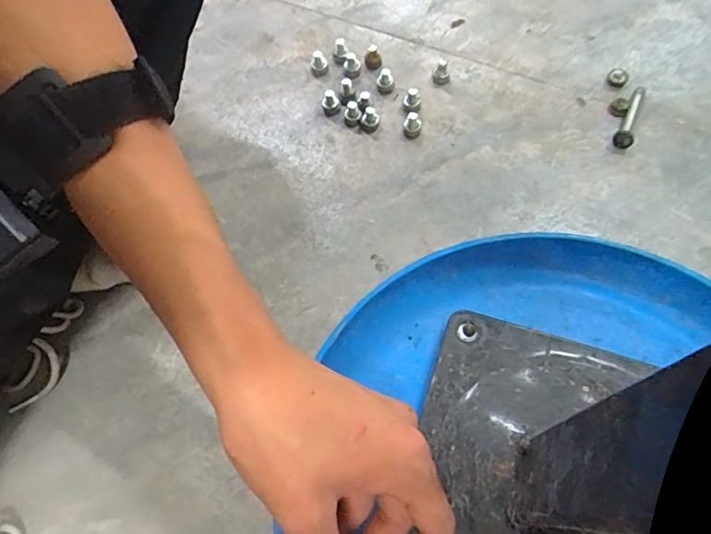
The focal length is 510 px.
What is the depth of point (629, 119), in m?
0.380
